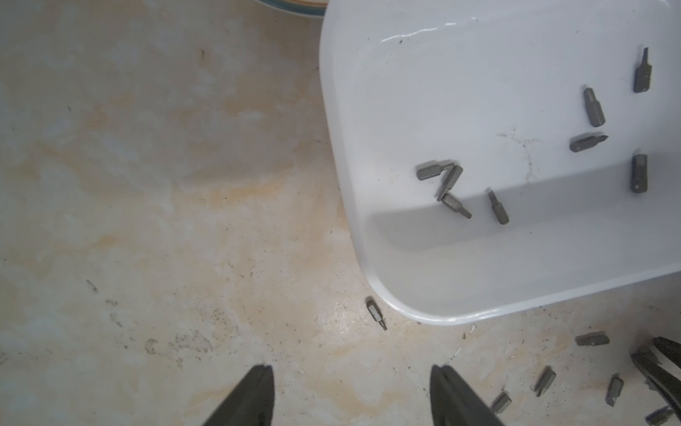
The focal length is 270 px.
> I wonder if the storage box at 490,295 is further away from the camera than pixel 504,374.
no
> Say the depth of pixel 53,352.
19.1 cm
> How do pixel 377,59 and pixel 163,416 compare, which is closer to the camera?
pixel 377,59
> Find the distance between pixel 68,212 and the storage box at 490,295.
26.3 cm
